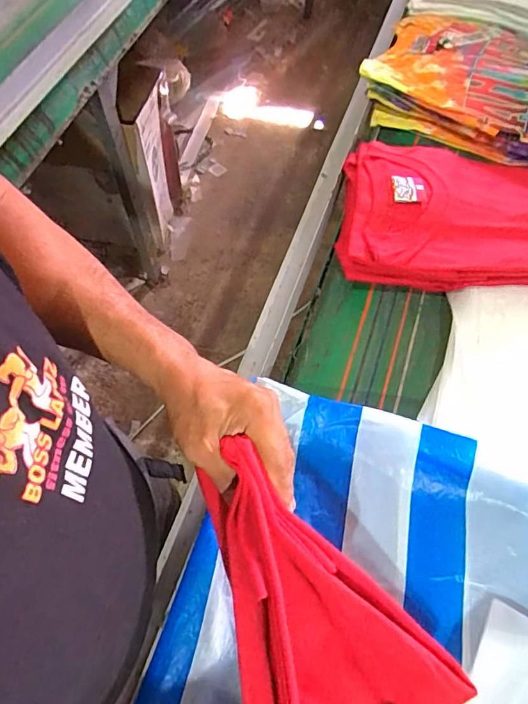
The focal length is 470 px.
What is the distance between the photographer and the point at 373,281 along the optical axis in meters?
0.59

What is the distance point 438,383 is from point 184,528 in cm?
32.0

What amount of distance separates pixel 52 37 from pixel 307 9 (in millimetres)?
1900

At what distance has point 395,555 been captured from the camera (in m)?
0.46

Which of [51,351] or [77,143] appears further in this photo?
[77,143]

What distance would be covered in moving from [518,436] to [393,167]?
369mm

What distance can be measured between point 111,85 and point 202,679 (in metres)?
1.10

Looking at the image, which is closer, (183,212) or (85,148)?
(85,148)

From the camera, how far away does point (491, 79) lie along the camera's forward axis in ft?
2.29

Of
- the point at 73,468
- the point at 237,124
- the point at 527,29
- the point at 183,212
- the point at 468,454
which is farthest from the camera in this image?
the point at 237,124

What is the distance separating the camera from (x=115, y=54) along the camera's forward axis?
984 mm

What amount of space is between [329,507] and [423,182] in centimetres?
41.5

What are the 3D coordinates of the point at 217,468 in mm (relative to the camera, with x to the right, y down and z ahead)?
(-36, 89, 359)

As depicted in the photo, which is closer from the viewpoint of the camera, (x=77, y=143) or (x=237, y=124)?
(x=77, y=143)

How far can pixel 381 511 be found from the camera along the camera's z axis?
47.4cm

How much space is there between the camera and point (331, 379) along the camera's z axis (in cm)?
54.5

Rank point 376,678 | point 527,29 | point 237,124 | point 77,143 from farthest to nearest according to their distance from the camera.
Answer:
point 237,124 > point 77,143 > point 527,29 > point 376,678

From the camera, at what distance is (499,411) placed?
0.53 metres

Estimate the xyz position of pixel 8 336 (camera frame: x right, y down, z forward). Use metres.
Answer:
(-0.128, -0.008, 0.234)

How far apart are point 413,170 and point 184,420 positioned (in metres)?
0.46

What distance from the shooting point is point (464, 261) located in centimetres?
55.7

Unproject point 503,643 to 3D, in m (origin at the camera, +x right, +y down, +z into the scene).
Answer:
(0.200, 0.244, 0.399)

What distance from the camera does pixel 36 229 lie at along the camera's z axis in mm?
376
